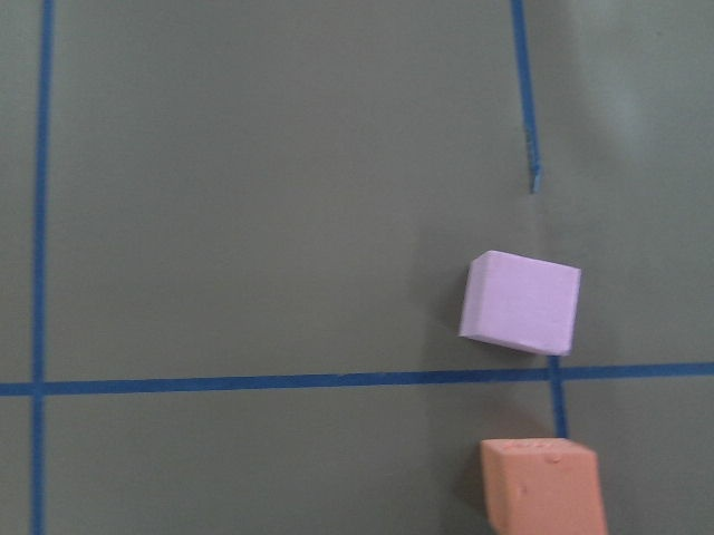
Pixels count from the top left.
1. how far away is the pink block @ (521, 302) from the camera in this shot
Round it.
Approximately 0.35 m.
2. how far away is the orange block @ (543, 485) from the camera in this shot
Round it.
Approximately 0.32 m.
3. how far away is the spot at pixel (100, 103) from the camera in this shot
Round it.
Approximately 0.43 m.
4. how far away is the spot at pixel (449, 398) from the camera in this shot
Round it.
Approximately 0.40 m.
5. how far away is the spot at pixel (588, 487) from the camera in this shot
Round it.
Approximately 0.32 m.
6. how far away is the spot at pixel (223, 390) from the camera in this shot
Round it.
Approximately 0.40 m.
